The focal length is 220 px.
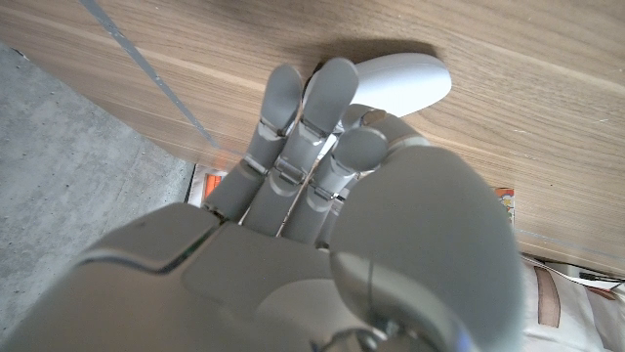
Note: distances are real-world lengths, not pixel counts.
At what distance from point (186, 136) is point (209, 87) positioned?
25.4 cm

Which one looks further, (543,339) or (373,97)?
(543,339)

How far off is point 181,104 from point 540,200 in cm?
55.4

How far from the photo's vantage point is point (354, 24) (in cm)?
14.5

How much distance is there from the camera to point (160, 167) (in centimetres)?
64.1

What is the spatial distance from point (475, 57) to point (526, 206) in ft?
1.117

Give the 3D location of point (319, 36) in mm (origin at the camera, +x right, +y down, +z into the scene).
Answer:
(3, -100, 160)

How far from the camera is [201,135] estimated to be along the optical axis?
434 mm

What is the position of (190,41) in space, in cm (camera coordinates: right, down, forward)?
(-11.5, -12.0, 19.8)

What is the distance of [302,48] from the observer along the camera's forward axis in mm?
174

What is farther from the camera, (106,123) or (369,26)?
(106,123)

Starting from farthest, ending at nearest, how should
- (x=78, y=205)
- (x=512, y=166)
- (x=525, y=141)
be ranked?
(x=78, y=205) > (x=512, y=166) > (x=525, y=141)

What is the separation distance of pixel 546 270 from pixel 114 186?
4.082ft

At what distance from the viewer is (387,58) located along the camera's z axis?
0.149m

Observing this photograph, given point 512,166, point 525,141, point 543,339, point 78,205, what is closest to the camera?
point 525,141

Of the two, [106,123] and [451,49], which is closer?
[451,49]

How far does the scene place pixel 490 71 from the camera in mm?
151

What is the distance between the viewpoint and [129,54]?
0.241 m

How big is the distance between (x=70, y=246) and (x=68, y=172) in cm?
14.8

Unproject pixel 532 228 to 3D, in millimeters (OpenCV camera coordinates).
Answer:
(452, 86, 453)

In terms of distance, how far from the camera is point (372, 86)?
0.147 m

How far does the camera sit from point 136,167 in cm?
55.4

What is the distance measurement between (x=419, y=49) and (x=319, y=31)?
0.232 feet
